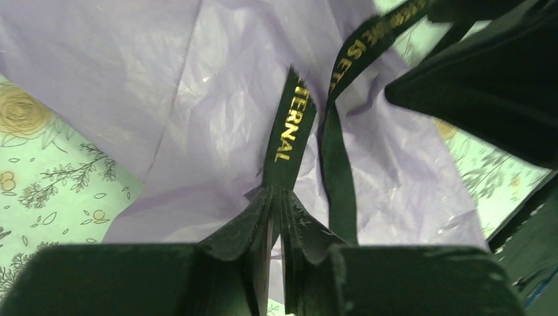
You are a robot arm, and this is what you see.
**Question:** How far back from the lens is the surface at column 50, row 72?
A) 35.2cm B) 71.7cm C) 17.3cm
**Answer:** C)

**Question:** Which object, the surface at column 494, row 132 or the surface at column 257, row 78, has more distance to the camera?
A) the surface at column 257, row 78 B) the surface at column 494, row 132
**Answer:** A)

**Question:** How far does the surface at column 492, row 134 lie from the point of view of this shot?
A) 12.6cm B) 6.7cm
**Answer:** A)

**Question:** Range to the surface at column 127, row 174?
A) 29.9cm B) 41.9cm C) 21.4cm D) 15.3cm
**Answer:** C)

